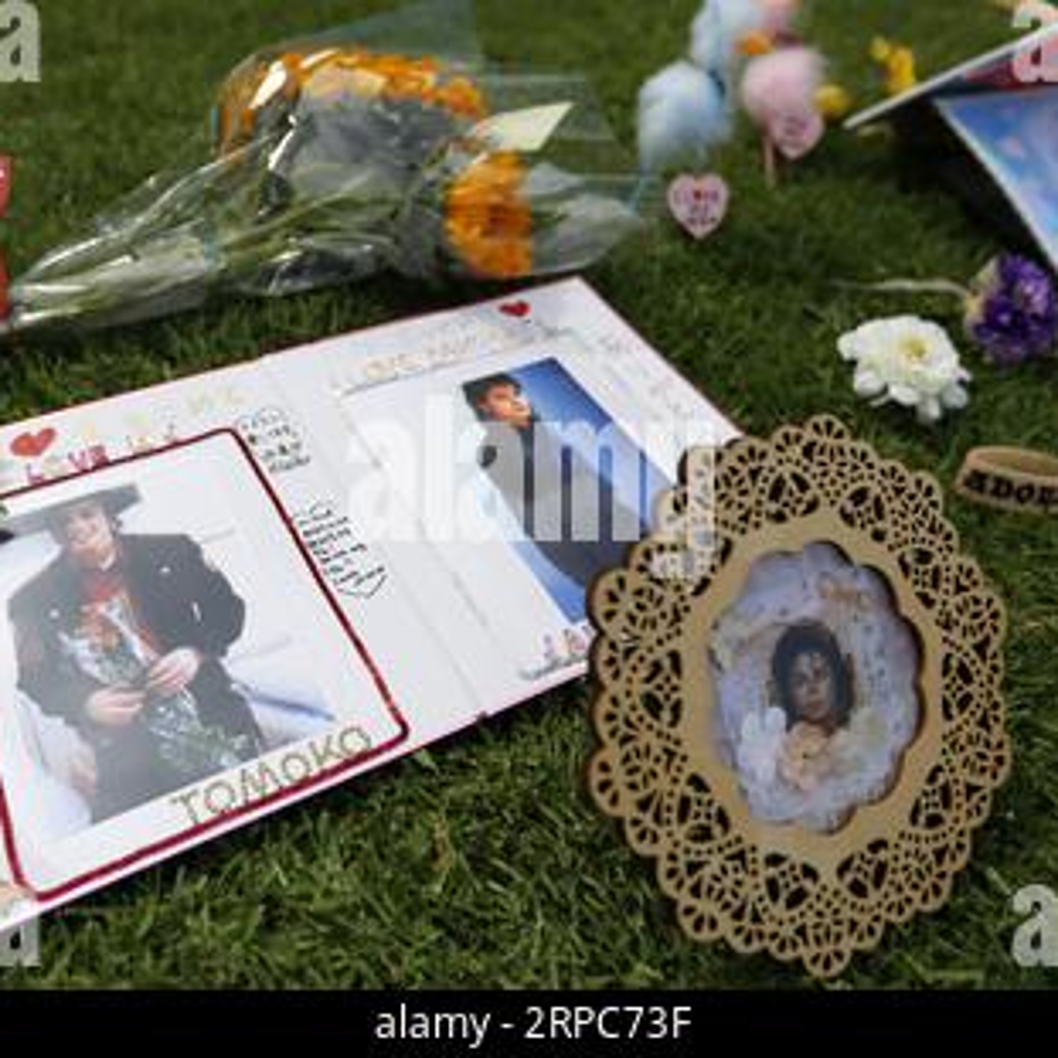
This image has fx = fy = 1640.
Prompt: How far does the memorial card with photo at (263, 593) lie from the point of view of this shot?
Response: 71.0 cm

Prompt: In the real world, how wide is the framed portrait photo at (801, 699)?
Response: 15.4 cm

